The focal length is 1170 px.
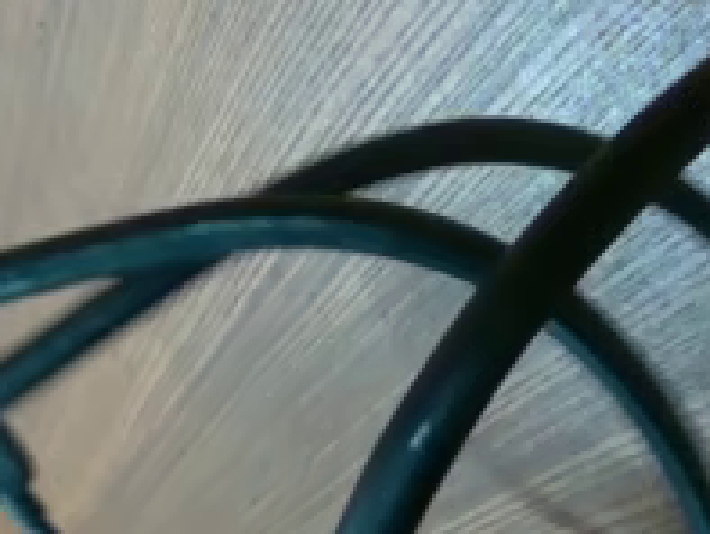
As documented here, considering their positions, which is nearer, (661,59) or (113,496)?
(661,59)

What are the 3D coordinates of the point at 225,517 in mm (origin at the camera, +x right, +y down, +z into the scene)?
(-44, 85, 395)

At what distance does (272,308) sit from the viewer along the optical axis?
319 mm

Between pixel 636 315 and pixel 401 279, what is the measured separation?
67 mm

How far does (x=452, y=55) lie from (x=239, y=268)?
120 millimetres

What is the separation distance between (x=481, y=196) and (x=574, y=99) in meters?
0.035

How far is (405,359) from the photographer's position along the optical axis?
0.275 m

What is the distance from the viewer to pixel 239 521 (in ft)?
1.272

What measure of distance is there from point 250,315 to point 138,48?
0.081 m

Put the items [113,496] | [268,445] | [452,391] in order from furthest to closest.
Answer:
[113,496] > [268,445] > [452,391]

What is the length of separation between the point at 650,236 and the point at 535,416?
57 mm

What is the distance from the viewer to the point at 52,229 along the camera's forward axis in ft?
1.414

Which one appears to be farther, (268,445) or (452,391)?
(268,445)

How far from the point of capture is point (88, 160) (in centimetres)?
38.5

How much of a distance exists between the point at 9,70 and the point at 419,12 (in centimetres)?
22.8

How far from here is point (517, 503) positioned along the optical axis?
0.850 feet

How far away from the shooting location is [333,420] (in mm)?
312

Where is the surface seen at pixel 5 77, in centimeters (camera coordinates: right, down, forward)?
(-12.6, -6.8, 41.9)

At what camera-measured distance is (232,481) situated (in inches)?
14.91

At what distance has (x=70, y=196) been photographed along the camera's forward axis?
0.407 meters

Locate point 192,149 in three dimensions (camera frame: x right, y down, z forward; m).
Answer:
(-0.045, -0.032, 0.324)

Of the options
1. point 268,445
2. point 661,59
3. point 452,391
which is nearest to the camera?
point 452,391
